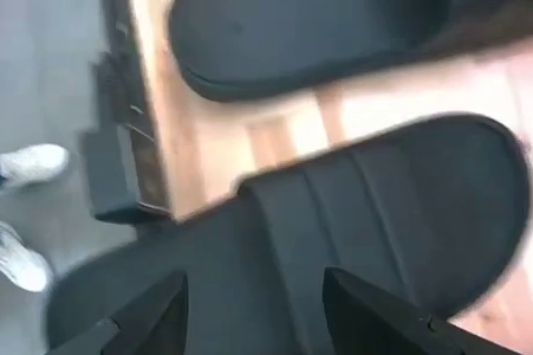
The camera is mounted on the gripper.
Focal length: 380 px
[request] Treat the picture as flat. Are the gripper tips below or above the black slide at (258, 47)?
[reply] below
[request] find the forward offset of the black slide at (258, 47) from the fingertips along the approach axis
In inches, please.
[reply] 4.9in
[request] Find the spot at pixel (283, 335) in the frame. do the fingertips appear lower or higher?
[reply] higher
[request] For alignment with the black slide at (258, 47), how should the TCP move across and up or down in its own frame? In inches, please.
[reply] right by 0.4in; up by 2.7in
